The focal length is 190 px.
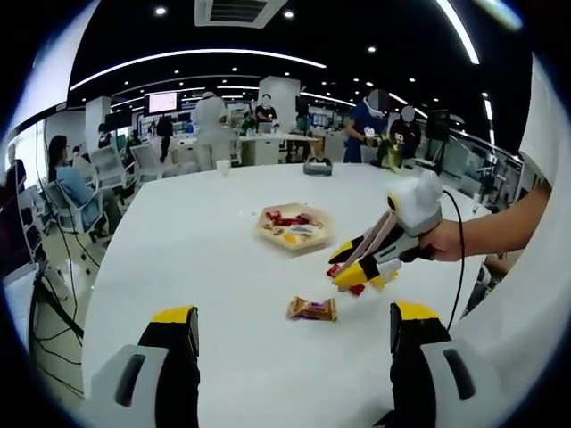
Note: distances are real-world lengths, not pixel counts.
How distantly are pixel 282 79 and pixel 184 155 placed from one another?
4.430 metres

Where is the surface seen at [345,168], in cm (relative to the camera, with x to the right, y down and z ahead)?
(38.1, -34.5, 123.6)

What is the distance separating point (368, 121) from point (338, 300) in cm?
161.0

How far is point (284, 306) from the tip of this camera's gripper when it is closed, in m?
0.208

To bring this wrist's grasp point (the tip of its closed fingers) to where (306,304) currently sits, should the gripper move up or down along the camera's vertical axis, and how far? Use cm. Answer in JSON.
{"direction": "down", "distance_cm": 9.0}

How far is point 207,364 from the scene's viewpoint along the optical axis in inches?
7.55

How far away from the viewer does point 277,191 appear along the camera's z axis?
2.521 ft

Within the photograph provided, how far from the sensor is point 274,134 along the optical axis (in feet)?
11.302

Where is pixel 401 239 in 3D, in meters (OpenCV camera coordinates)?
(0.152, 0.028, 0.225)

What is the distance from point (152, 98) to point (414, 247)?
10.061ft

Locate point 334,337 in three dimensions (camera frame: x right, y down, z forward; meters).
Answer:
(0.069, 0.189, 0.253)

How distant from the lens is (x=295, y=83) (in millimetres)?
4824

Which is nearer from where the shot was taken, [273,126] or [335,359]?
[335,359]

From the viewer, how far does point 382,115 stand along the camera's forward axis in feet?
4.346

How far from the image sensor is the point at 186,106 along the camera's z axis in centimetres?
478.9

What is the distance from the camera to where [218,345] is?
224mm

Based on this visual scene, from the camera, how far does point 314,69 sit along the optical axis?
4169 mm

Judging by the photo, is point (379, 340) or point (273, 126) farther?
point (273, 126)

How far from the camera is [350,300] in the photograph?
0.323m

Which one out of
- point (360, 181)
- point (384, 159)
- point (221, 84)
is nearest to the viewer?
point (360, 181)

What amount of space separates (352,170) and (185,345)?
130.5cm

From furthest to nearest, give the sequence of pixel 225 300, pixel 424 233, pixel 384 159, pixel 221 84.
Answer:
pixel 221 84
pixel 384 159
pixel 225 300
pixel 424 233

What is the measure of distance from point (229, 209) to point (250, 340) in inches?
17.57

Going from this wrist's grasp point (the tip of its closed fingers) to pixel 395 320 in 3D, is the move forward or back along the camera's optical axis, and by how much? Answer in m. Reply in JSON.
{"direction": "back", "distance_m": 0.039}

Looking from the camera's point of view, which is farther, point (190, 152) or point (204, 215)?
point (190, 152)

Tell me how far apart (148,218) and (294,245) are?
50.3 cm

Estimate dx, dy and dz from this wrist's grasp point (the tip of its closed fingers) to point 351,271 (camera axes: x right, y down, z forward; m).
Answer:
(0.085, 0.021, 0.117)
